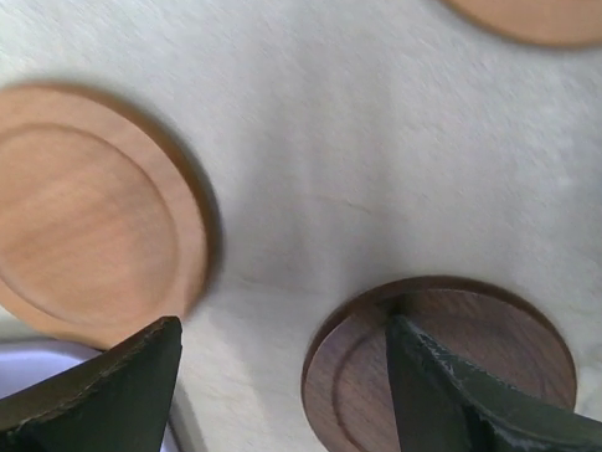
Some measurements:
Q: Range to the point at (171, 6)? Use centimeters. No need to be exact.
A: Depth: 13 centimeters.
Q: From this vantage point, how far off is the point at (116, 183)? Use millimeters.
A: Roughly 149 millimeters from the viewpoint.
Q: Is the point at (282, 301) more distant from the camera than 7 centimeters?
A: yes
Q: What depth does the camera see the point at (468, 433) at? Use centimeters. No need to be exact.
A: 7 centimeters, roughly.
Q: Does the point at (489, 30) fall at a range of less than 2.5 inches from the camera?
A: no
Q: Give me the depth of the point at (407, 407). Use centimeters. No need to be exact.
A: Its depth is about 12 centimeters.
